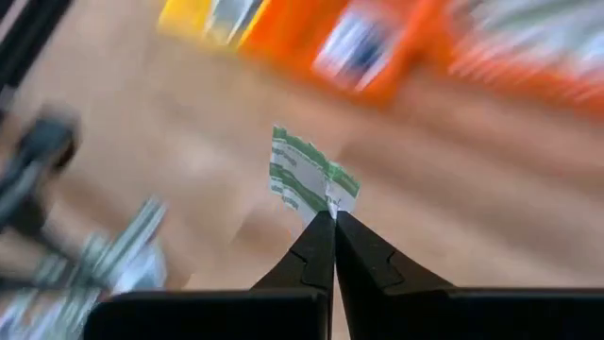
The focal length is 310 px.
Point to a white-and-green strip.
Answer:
(302, 175)

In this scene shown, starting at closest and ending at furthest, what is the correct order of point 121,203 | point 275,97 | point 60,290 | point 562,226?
point 562,226
point 60,290
point 275,97
point 121,203

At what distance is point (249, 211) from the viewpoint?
248 mm

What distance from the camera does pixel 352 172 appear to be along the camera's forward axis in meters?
0.23

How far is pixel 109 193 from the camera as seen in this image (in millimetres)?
314

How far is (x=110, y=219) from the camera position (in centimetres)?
30.3

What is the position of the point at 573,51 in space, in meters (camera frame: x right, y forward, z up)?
(0.143, 0.163, 0.064)

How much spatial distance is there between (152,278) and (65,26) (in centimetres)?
41.5

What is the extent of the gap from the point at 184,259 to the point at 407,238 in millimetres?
182

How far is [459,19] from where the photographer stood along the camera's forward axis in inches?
7.91

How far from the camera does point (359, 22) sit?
0.23m

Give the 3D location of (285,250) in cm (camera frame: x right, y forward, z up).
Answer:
(-1.6, 22.8, -6.0)

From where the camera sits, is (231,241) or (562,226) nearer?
(562,226)

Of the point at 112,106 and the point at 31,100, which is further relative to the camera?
the point at 31,100

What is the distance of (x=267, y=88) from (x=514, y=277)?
0.23 meters

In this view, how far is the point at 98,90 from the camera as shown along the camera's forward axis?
37.1cm

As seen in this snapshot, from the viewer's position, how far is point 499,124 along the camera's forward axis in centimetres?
19.7

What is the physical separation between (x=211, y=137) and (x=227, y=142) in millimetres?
20
